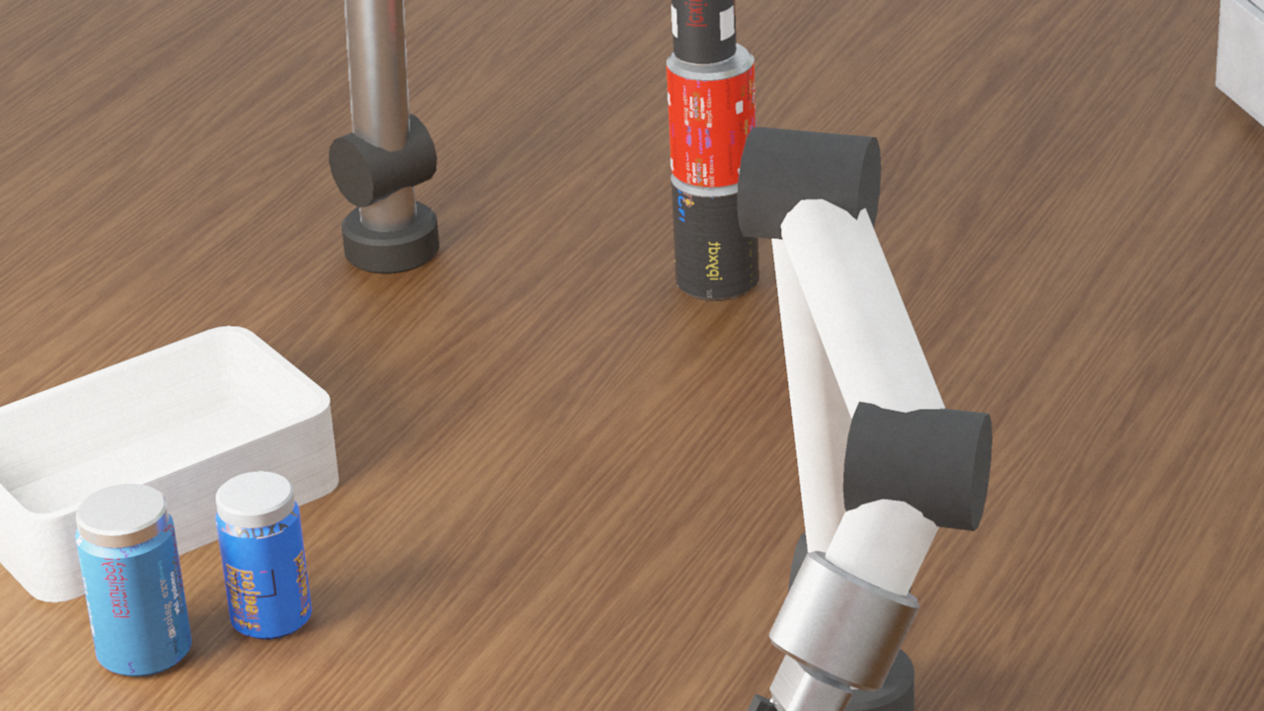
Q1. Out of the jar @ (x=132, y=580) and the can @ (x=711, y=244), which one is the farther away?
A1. the can

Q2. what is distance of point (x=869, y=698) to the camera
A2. roughly 204 centimetres

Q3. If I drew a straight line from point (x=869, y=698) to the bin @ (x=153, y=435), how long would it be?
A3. roughly 70 centimetres

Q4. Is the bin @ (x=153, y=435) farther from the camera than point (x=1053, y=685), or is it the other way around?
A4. the bin @ (x=153, y=435)

